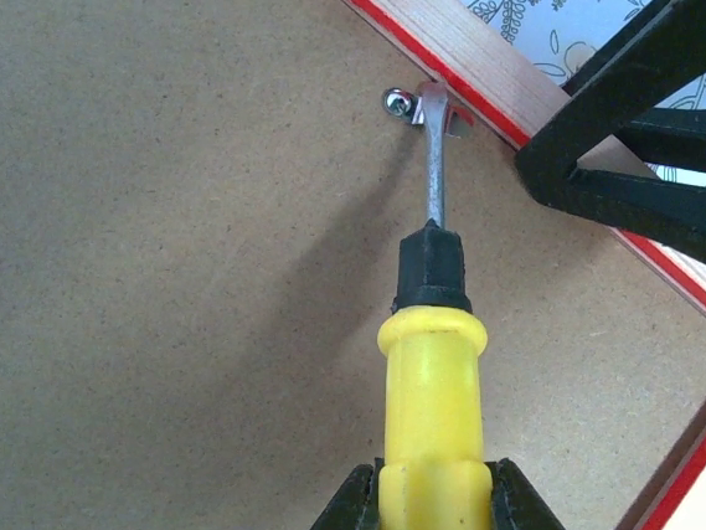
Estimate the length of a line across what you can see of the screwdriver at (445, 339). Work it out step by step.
Real size ≈ 1.9 cm
Endpoints: (377, 339), (487, 339)
Apparent size = 487 - 377 = 110 px
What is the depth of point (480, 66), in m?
0.128
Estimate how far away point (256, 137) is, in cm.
12.7
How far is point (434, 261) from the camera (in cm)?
9.8
